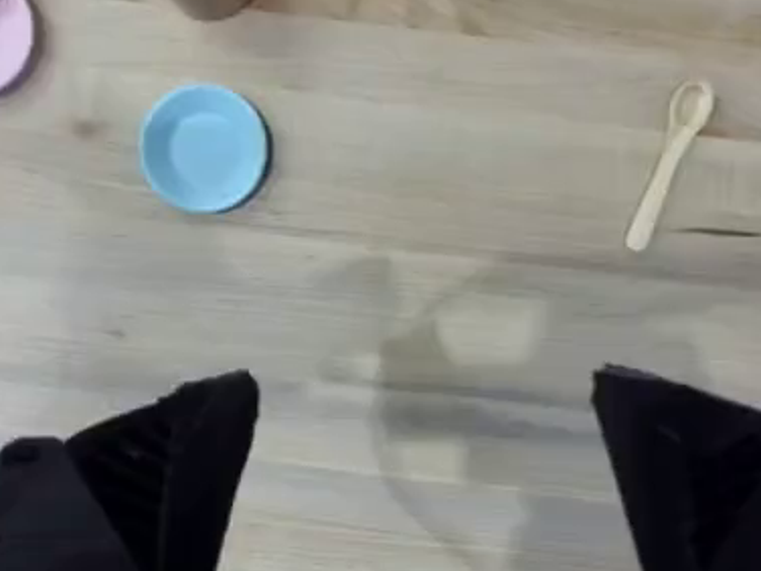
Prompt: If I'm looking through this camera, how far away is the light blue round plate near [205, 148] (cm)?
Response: I'd say 46.2 centimetres.

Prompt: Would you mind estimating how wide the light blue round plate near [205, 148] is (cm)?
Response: I'd put it at 7.8 centimetres.

